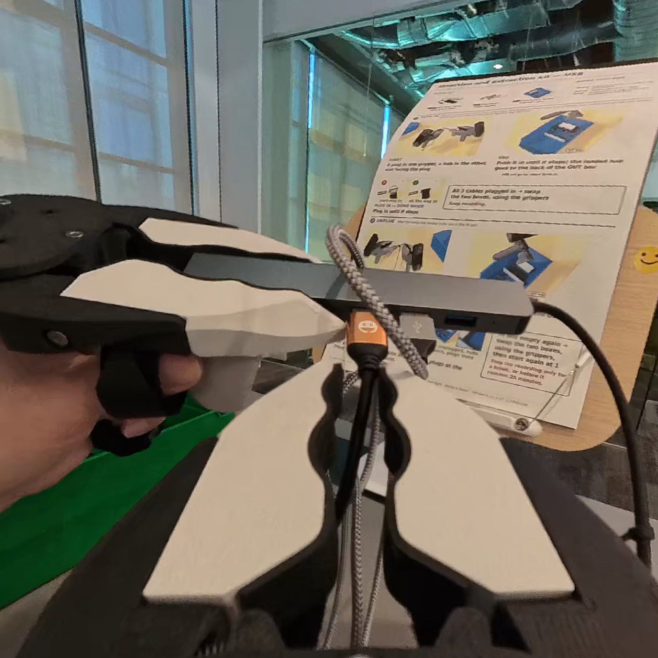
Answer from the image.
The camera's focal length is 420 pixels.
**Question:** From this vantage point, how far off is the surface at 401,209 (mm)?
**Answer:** 509 mm or so.

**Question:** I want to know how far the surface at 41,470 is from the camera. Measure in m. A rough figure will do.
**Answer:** The camera is 0.19 m from the surface at 41,470.

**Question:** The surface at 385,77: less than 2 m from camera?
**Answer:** Nope

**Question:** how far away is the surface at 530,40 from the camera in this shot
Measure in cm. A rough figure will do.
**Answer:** Depth: 384 cm.

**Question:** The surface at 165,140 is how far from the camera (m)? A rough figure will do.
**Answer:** 3.37 m.

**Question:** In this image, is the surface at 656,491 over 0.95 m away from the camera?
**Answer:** Yep

